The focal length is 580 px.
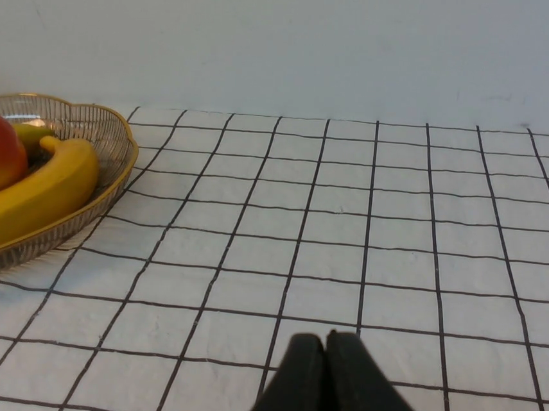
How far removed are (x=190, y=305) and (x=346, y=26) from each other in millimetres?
306

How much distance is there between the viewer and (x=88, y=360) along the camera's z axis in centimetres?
32.8

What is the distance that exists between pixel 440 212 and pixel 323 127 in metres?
0.17

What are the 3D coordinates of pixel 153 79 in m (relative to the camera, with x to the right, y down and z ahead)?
(-0.120, -0.126, 0.593)

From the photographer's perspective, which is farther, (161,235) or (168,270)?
(161,235)

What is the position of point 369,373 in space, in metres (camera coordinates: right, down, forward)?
(0.016, 0.028, 0.095)

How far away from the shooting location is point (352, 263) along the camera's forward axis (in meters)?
0.40

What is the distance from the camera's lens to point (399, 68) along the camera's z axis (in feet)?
1.80

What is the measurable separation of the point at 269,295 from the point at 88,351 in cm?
11.1

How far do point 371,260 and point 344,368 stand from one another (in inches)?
12.14

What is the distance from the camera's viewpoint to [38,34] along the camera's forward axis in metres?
0.58

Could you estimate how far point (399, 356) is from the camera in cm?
32.6

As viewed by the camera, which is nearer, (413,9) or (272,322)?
(272,322)

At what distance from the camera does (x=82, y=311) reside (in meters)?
0.36

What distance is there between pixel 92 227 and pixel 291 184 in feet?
0.52

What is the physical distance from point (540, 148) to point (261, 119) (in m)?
0.27

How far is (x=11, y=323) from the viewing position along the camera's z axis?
0.35m

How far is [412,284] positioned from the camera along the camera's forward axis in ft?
1.24

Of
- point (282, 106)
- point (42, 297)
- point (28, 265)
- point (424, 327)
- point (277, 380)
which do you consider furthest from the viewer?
point (282, 106)

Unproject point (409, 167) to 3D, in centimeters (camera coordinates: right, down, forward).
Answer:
(11.8, -3.4, 50.8)

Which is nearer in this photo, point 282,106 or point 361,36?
point 361,36

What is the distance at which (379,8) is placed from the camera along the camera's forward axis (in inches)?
20.49

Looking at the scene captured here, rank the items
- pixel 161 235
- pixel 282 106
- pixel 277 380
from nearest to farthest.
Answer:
pixel 277 380 < pixel 161 235 < pixel 282 106
